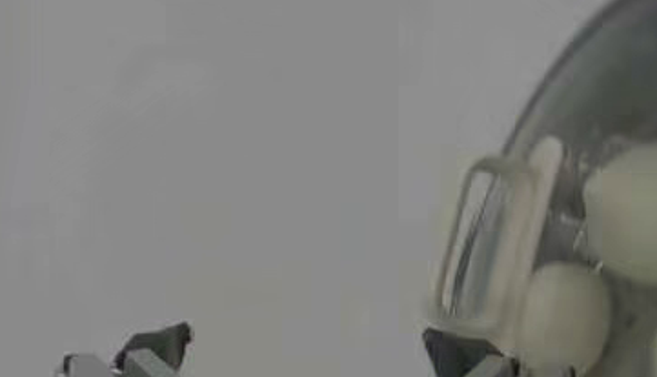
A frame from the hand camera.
1. Tell me how far into the scene the baozi @ (656,210) sits, measured from the camera. Roughly is fine.
I'd estimate 33 centimetres.
2. Tell me how far into the scene point (0,6) sits, measured from the camera. Roughly is fine.
I'd estimate 58 centimetres.
3. Tell me how far into the scene point (645,266) sits, measured from the camera. Roughly is fine.
I'd estimate 33 centimetres.
4. Tell me how far into the scene point (352,50) sits, measured from the camera. Roughly is fine.
I'd estimate 61 centimetres.
5. Tell me how far into the scene point (175,173) sits, measured from the camera. Roughly is fine.
I'd estimate 60 centimetres.
6. Tell me how far into the scene point (346,101) sits, measured from the camera. Roughly is fine.
I'd estimate 62 centimetres.
7. What's the distance to point (654,77) from the camera position? Roughly is fine.
37 centimetres or so.
